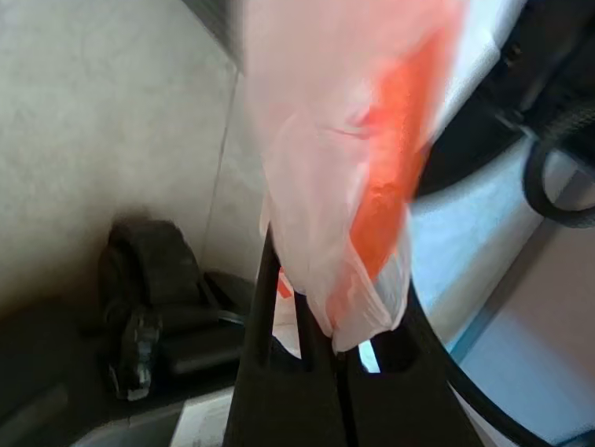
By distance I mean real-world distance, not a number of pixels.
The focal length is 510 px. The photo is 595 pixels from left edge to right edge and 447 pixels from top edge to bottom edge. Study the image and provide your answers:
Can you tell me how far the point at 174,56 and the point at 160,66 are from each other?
1.7 centimetres

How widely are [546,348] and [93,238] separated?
41.64 inches

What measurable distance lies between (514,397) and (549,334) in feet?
0.635

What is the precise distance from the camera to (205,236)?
0.627 metres

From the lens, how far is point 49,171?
460mm

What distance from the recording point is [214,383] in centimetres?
39.1

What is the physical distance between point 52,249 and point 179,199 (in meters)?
0.144

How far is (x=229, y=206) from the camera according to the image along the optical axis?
626 millimetres

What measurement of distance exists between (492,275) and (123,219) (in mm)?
940

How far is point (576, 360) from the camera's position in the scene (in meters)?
1.135

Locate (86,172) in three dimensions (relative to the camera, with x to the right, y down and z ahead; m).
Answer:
(-0.204, -0.049, 0.482)

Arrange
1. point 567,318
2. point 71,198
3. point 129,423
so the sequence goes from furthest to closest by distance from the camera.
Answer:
point 567,318 > point 71,198 > point 129,423

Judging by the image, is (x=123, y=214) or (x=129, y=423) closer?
(x=129, y=423)

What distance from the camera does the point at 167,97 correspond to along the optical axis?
487mm

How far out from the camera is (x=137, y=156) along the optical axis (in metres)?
0.502

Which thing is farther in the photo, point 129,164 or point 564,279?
point 564,279

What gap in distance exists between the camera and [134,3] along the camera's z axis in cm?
41.3

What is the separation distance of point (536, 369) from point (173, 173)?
1033mm

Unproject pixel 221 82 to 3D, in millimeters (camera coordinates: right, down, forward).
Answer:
(-80, -146, 528)

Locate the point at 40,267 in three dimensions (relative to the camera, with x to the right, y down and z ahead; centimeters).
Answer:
(-26.9, 4.5, 51.6)

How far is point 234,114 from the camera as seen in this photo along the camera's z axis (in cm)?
56.4

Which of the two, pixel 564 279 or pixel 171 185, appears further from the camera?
pixel 564 279

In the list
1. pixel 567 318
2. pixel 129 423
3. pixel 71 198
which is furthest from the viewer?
pixel 567 318
